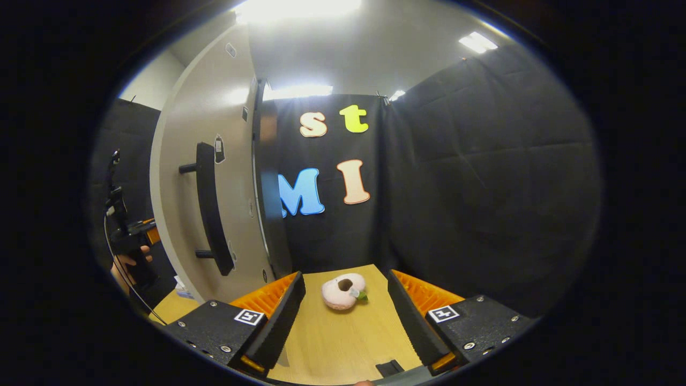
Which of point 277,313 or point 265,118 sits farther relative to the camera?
point 265,118

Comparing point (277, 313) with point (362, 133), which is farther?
point (362, 133)

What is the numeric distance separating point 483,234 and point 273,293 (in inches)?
30.88

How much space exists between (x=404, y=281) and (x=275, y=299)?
0.349 feet

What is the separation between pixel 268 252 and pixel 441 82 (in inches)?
47.06

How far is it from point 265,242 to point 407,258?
0.792 m

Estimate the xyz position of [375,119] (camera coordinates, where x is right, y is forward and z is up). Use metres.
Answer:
(0.232, 1.085, 0.631)

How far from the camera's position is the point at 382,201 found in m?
1.003

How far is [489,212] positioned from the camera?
1.677 ft

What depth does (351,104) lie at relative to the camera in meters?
1.080

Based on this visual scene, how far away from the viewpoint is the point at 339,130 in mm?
1031

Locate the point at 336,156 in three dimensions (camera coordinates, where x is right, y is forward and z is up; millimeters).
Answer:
(-44, 999, 279)

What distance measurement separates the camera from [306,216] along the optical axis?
0.930 m

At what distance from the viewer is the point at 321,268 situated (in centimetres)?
93.2

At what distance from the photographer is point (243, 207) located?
0.970 feet

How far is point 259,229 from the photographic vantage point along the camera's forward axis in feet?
1.227

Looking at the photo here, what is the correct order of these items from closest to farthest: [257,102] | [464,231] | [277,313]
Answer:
[277,313] → [257,102] → [464,231]

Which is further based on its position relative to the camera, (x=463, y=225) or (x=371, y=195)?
(x=371, y=195)

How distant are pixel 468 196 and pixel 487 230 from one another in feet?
0.636

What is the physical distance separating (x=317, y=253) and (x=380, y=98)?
1354 millimetres

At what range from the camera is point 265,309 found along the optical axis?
0.267ft

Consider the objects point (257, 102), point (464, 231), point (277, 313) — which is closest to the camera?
point (277, 313)

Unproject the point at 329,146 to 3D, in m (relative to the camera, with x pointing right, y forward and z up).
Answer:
(-0.088, 1.001, 0.352)
